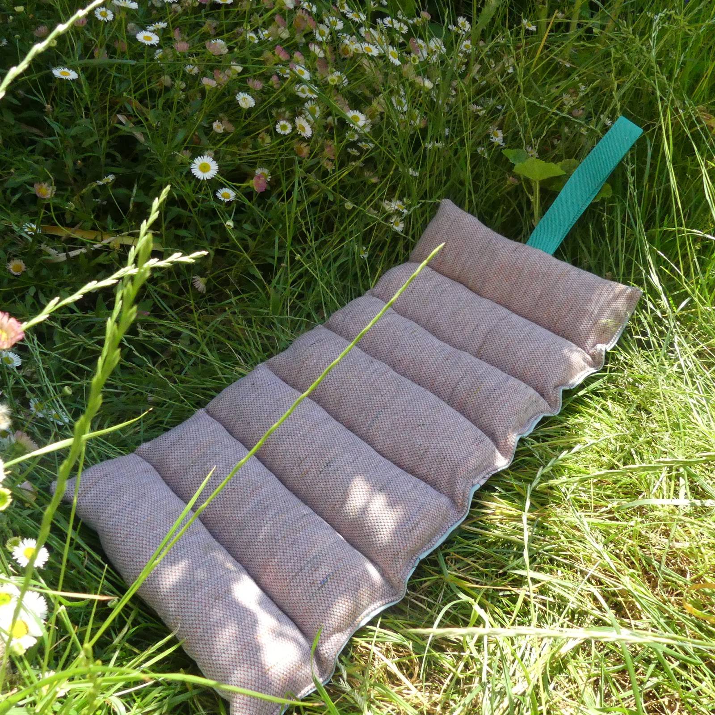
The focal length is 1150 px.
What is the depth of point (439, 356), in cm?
89.6
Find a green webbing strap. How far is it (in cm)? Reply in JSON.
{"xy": [583, 185], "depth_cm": 101.5}
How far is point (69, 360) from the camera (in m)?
0.913
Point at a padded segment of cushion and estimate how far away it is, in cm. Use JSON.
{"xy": [271, 532], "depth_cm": 77.8}
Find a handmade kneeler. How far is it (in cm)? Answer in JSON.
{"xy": [353, 455], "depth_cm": 82.7}
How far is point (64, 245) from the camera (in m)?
0.938
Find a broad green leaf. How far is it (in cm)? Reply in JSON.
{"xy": [538, 170], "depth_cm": 103.7}
